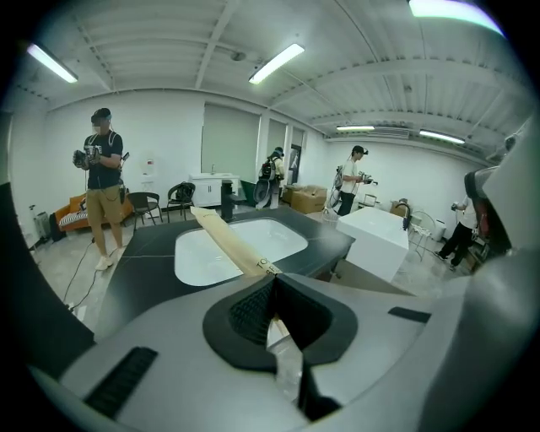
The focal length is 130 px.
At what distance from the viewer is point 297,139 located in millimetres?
4135

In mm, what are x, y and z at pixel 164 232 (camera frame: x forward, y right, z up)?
(408, -422, -75)

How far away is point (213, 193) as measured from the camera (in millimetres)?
2524

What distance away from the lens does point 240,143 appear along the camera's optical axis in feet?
10.087

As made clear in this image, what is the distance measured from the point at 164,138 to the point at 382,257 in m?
3.870

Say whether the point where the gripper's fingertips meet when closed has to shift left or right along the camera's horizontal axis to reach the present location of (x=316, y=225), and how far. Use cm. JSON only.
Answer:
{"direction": "right", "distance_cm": 21.2}

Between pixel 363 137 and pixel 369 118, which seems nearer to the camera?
pixel 369 118

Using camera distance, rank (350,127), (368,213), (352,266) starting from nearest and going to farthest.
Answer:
(352,266)
(368,213)
(350,127)

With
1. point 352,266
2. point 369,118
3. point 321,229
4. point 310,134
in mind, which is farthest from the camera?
point 310,134

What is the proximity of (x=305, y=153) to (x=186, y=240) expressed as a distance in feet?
15.931

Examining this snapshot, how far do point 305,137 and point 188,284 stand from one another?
5100mm

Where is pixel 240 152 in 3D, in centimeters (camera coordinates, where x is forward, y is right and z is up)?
(314.8, -85.8, 162.5)

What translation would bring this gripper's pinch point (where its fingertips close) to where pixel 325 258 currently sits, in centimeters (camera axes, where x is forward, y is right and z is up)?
(25.6, 15.6, -8.7)

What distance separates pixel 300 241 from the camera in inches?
19.22

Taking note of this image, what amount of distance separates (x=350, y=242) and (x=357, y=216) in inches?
49.43

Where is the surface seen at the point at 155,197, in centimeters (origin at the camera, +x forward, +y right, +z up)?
(155.5, -179.7, 23.8)

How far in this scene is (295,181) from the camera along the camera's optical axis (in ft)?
15.969

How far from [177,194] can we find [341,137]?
541.6 cm

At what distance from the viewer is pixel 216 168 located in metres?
2.914

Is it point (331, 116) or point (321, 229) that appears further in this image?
point (331, 116)

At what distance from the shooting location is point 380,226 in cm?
117.8

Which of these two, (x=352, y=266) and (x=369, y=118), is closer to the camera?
(x=352, y=266)

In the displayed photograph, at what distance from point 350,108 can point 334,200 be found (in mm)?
2615

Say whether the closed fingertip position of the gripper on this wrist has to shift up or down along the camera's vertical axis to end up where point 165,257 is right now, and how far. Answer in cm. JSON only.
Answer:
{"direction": "down", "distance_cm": 7.5}

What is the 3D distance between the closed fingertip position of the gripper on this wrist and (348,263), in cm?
50.4

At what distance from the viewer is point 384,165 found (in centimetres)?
336.7

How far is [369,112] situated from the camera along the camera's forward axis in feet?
7.513
